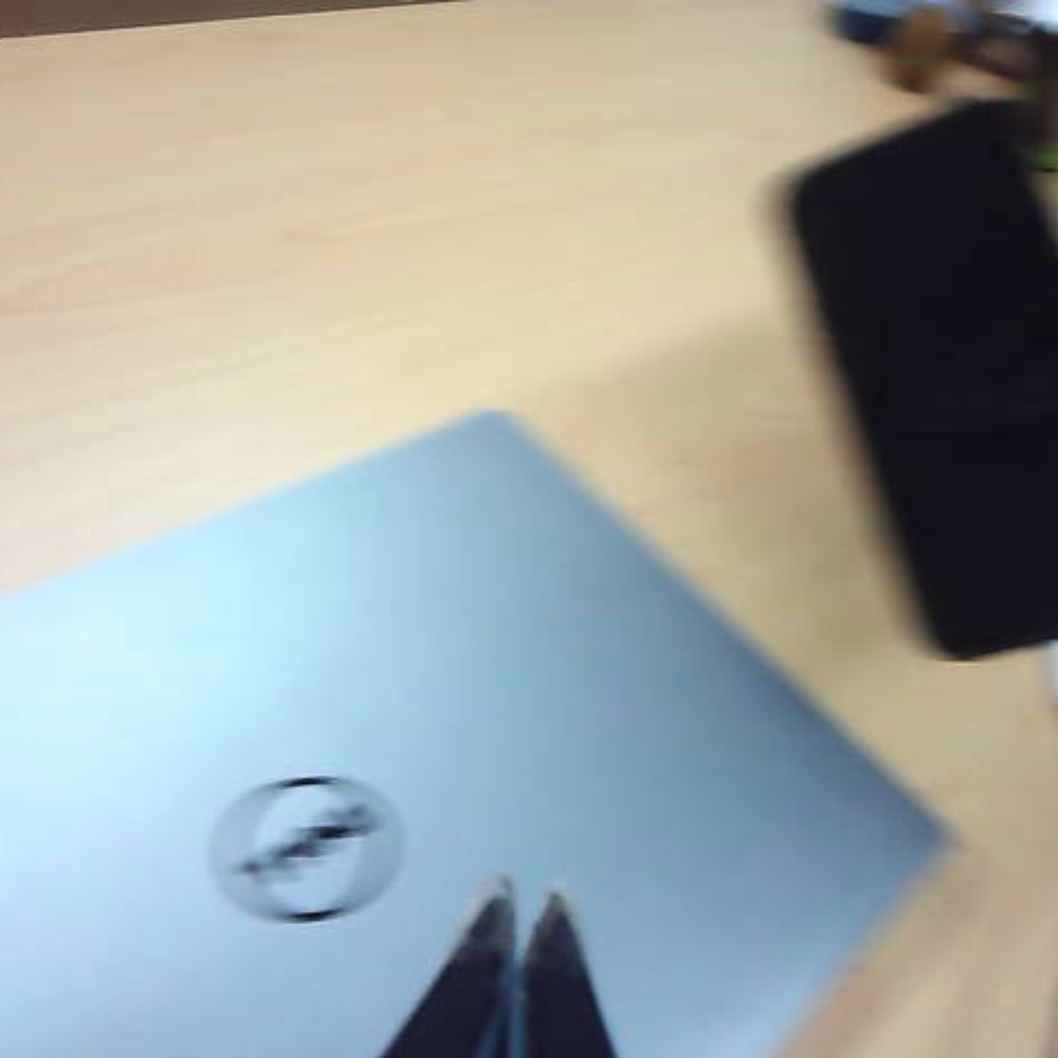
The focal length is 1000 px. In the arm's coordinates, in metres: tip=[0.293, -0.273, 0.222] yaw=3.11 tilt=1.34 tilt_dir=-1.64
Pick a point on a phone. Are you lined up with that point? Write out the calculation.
Phone: pixel (1030, 523)
Spot straight below the gripper: below the picture
Gap right in the picture ~ 0.133 m
Gap up in the picture ~ 0.160 m
Picture right, in the arm's axes = (cos(yaw), sin(yaw)) = (cos(3.11), sin(3.11)) = (-1.000, 0.032)
Picture up, in the arm's axes = (-sin(yaw), cos(yaw)) = (-0.032, -1.000)
Move = gap right * picture right + gap up * picture up = 0.133 * (-1.000, 0.032) + 0.160 * (-0.032, -1.000) = (-0.138, -0.156) m
New position = tip + move = (0.293, -0.273) + (-0.138, -0.156) = (0.155, -0.429) m
Distance to move = sqrt((-0.138)**2 + (-0.156)**2) = 0.208 m
Lined up (within 0.02 m)? 0.208 >= 0.02, so no
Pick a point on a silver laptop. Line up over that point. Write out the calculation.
Silver laptop: pixel (417, 662)
Spot straight below the gripper: below the picture
Gap right in the picture ~ -0.027 m
Gap up in the picture ~ 0.156 m
Picture right, in the arm's axes = (cos(yaw), sin(yaw)) = (cos(3.11), sin(3.11)) = (-1.000, 0.032)
Picture up, in the arm's axes = (-sin(yaw), cos(yaw)) = (-0.032, -1.000)
Move = gap right * picture right + gap up * picture up = -0.027 * (-1.000, 0.032) + 0.156 * (-0.032, -1.000) = (0.022, -0.157) m
New position = tip + move = (0.293, -0.273) + (0.022, -0.157) = (0.315, -0.430) m
Distance to move = sqrt(0.022**2 + (-0.157)**2) = 0.159 m
Lined up before the move (within 0.02 m)? 0.159 >= 0.02, so no
